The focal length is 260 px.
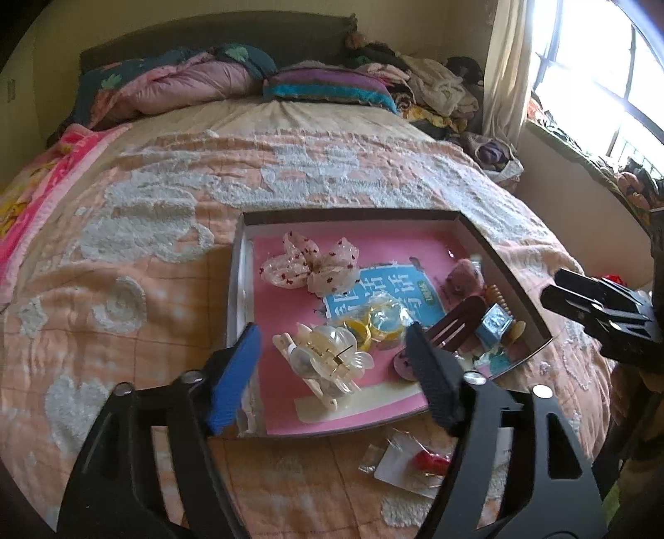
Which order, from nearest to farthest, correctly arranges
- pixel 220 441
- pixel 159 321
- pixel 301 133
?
pixel 220 441
pixel 159 321
pixel 301 133

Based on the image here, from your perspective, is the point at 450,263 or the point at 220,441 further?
the point at 450,263

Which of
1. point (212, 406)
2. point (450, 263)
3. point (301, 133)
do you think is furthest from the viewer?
point (301, 133)

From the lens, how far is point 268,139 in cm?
51.1

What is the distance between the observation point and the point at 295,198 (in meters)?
0.364

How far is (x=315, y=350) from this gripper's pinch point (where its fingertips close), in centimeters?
2.2

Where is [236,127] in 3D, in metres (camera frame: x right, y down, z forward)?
(-0.258, -0.369, 0.588)

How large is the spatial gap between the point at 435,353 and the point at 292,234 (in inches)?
8.76

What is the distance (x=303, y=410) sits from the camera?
168 millimetres

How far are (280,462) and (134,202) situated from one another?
0.401m

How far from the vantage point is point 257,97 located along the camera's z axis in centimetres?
93.7

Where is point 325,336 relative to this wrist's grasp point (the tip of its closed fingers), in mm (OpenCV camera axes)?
(-3, 8, 17)

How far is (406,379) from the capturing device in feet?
0.621

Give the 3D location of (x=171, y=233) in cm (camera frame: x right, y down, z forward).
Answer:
(-20.3, -3.9, 27.8)

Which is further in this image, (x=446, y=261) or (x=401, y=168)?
(x=401, y=168)

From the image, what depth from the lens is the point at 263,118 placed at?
0.691 meters

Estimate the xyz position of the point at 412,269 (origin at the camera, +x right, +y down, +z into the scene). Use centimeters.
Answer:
(9.3, 0.6, 28.3)

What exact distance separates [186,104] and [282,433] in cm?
121.4

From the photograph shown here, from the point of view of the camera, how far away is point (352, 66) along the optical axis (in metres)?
1.338

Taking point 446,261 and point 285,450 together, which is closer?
point 285,450

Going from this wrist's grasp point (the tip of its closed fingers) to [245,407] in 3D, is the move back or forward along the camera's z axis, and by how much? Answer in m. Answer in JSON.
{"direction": "forward", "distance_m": 0.021}

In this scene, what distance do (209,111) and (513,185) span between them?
5.672 ft

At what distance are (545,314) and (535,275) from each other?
0.265ft

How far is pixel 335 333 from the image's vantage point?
150mm

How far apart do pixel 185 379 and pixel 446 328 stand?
0.216 meters

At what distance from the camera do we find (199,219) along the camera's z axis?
302mm

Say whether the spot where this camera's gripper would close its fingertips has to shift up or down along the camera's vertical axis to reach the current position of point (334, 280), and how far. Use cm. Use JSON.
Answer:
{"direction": "up", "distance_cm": 2.1}
